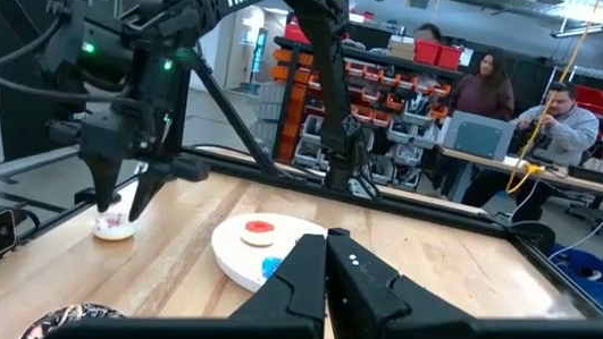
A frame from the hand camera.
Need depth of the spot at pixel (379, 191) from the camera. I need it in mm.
Approximately 822 mm.
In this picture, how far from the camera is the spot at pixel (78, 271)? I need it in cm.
Around 37 cm.
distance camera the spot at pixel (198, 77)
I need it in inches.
I'd say 29 in.
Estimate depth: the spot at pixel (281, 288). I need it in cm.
7 cm, roughly.
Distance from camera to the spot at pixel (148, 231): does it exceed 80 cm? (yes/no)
no
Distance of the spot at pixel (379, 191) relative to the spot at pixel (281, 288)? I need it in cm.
roughly 78 cm
